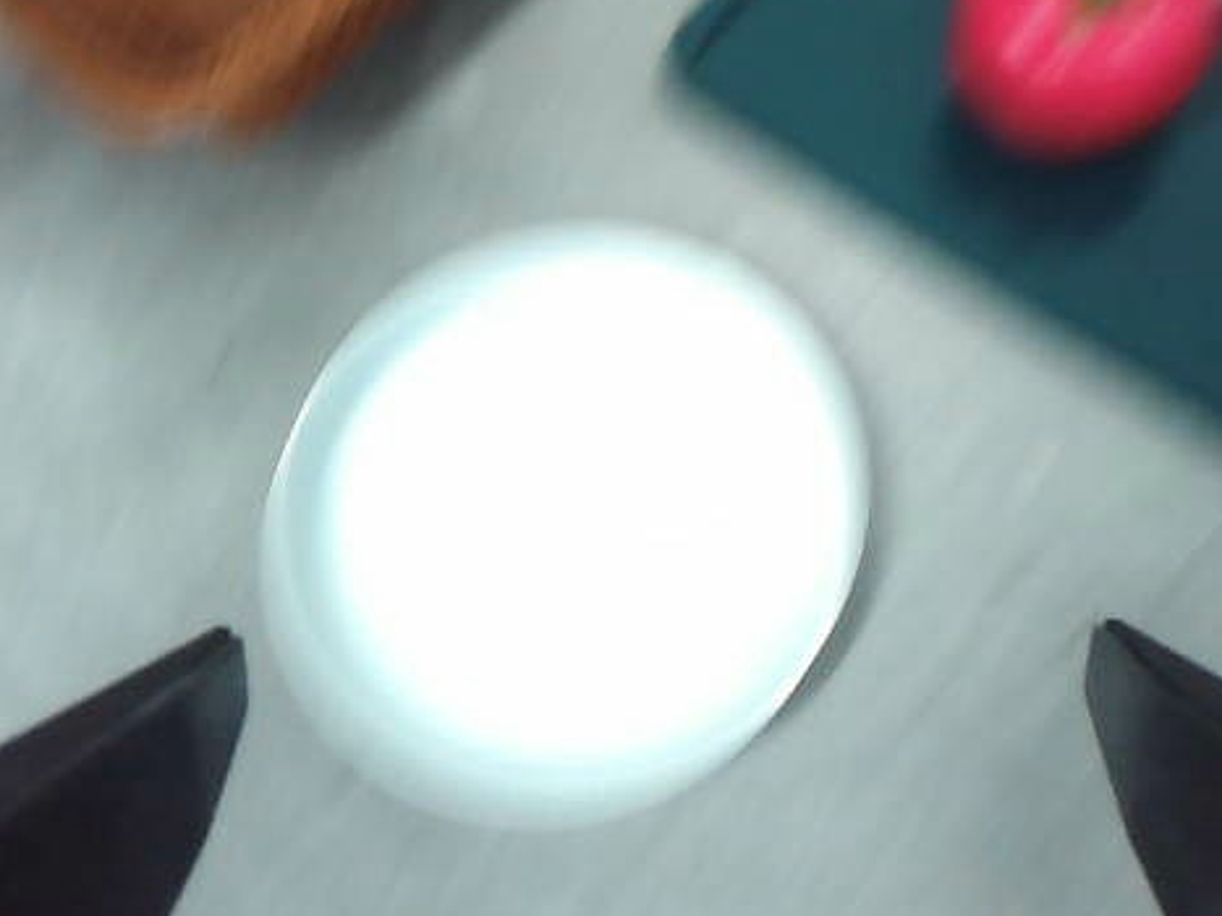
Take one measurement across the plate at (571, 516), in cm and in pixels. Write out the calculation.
Real span ≈ 18.5 cm
Opposite edges: (307, 399), (817, 654)
Span in the image = √((817 - 307)² + (654 - 399)²) = 570 px
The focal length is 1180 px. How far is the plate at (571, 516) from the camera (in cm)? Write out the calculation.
Depth = focal length · real span / span in the image = 1180 · 18.5 / 570 = 38.3 cm
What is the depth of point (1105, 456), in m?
0.37
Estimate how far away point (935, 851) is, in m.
0.34
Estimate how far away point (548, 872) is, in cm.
34.5
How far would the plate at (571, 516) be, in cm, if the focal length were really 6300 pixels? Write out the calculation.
Depth = focal length · real span / span in the image = 6300 · 18.5 / 570 = 204.5 cm
